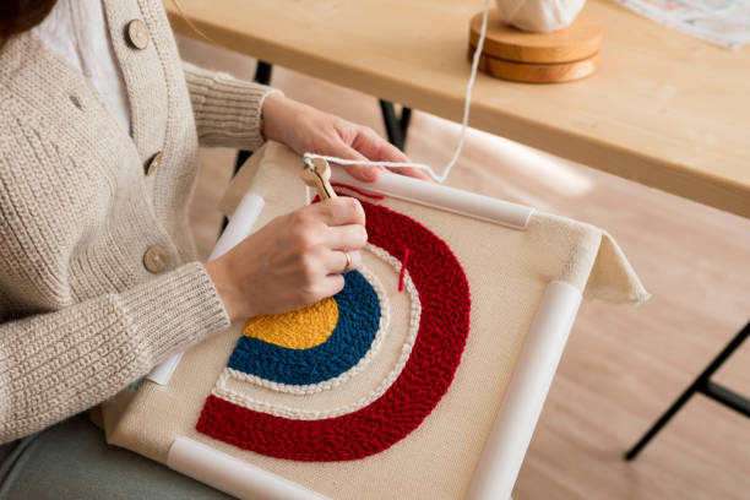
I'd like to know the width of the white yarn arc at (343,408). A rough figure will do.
~158 millimeters
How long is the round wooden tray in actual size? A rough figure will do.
~136 millimeters
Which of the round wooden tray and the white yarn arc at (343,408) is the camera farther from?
The round wooden tray
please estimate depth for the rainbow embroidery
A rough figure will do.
~863 millimeters
